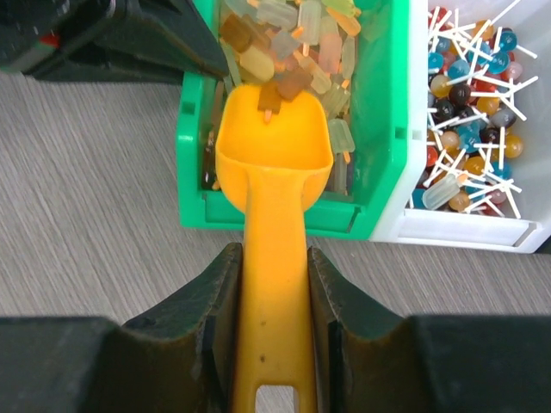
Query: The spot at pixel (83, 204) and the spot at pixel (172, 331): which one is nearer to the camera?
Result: The spot at pixel (172, 331).
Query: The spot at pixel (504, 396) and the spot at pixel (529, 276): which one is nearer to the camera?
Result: The spot at pixel (504, 396).
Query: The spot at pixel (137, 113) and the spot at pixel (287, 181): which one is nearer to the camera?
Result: The spot at pixel (287, 181).
